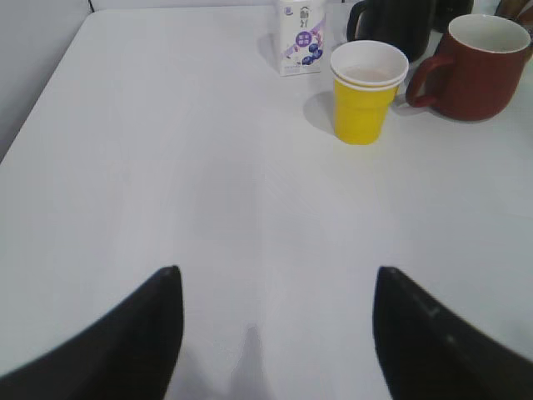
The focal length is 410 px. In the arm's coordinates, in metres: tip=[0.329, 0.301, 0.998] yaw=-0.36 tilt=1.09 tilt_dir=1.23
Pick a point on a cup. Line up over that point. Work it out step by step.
Cup: pixel (470, 77)
Where the gripper would land: below the image
Offset right in the image ≈ 0.191 m
Offset up in the image ≈ 0.297 m
Image right, in the arm's axes = (cos(yaw), sin(yaw)) = (cos(-0.36), sin(-0.36)) = (0.936, -0.352)
Image up, in the arm's axes = (-sin(yaw), cos(yaw)) = (0.352, 0.936)
Move = offset right · image right + offset up · image up = 0.191 · (0.936, -0.352) + 0.297 · (0.352, 0.936) = (0.283, 0.211) m
New position = tip + move = (0.329, 0.301) + (0.283, 0.211) = (0.612, 0.512) m
Distance to move = √(0.283² + 0.211²) = 0.353 m
Lined up to begin with (within 0.02 m)? 0.353 ≥ 0.02, so no
